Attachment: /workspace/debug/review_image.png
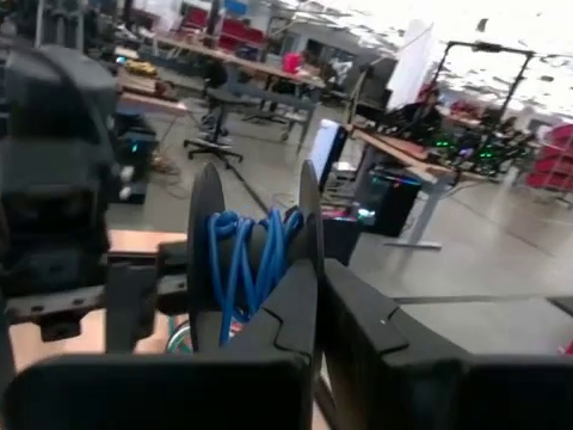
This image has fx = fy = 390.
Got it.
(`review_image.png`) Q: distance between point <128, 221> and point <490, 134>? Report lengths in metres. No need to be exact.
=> roughly 2.9 m
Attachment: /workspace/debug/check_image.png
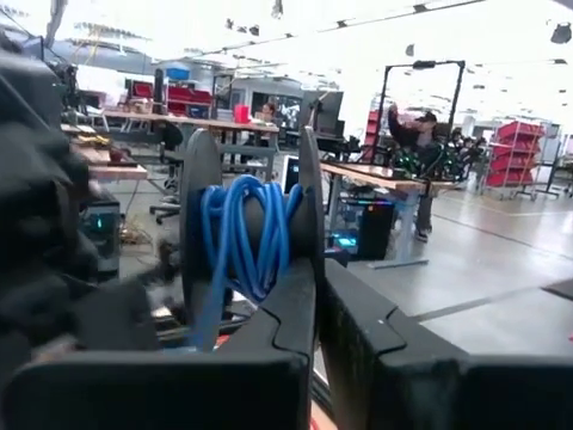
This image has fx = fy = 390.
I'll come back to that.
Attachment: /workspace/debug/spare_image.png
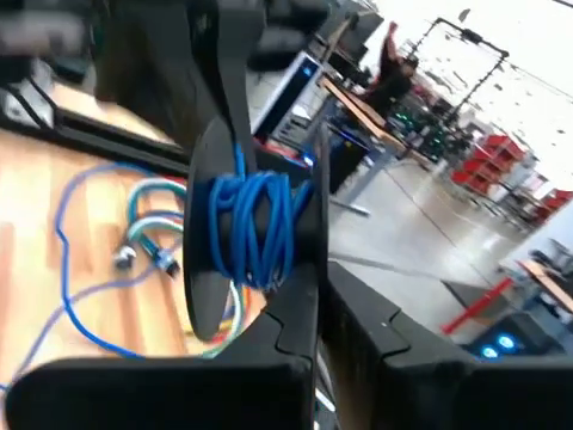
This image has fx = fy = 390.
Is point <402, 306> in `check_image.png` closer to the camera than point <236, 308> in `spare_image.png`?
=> no
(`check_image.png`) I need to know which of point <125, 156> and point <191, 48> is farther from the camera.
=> point <191, 48>
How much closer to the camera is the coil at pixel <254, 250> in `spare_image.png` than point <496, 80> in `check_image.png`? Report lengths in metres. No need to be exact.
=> 5.2 m
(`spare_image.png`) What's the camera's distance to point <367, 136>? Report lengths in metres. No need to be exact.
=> roughly 3.4 m
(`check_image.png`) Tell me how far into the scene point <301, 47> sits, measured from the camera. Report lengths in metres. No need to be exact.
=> roughly 5.2 m
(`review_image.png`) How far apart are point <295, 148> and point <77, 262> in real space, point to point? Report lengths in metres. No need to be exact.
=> roughly 5.0 m
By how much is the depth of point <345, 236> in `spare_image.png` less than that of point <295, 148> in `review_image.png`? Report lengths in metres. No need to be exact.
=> 2.1 m
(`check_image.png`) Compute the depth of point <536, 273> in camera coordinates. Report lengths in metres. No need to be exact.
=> roughly 3.5 m
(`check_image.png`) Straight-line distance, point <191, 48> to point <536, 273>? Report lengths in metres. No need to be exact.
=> roughly 4.8 m
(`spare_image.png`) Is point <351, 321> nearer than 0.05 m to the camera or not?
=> no
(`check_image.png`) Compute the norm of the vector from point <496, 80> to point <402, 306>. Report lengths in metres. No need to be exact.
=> roughly 4.2 m
